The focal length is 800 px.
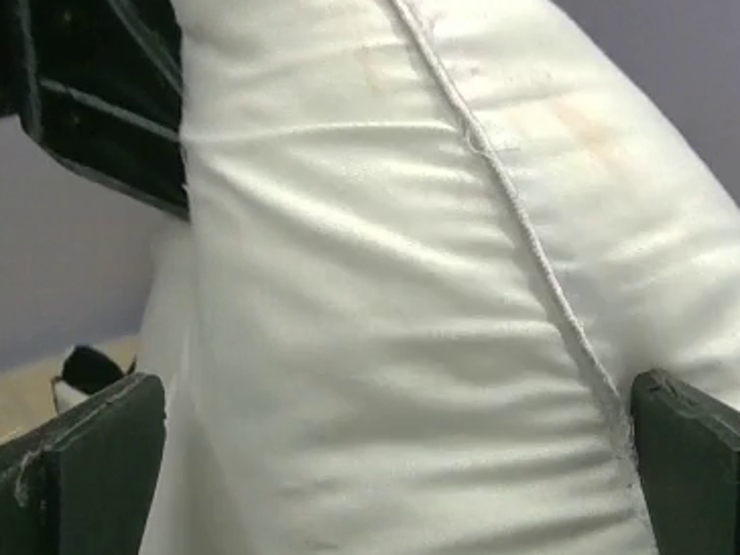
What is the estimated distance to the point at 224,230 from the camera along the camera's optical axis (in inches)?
6.38

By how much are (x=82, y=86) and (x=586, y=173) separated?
0.137 metres

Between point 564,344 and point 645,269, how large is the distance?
2.1cm

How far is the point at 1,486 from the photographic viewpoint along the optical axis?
0.091m

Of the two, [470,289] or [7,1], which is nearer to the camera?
[470,289]

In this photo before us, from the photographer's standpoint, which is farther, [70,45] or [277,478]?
[70,45]

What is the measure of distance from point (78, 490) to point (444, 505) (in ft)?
0.199

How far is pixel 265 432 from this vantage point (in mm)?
153

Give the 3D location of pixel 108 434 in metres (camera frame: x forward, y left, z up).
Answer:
(0.121, 0.039, -0.024)

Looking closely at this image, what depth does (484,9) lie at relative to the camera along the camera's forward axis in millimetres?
164

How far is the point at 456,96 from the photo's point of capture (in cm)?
15.0

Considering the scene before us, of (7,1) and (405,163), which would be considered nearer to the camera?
(405,163)

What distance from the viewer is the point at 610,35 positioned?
769mm

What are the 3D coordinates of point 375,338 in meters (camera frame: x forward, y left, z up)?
(0.145, -0.001, -0.011)

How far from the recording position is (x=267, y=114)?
6.39 inches

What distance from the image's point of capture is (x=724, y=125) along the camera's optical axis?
2.229 ft

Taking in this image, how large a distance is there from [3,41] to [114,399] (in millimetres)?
132

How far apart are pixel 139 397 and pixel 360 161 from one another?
59 millimetres

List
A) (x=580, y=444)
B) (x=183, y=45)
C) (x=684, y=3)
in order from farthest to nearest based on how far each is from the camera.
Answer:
(x=684, y=3) > (x=183, y=45) > (x=580, y=444)

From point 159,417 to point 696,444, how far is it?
9.2cm

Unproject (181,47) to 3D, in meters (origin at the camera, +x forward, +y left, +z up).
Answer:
(0.186, 0.043, 0.053)

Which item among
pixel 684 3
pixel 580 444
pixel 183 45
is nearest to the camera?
pixel 580 444

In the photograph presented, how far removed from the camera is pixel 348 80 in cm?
15.7
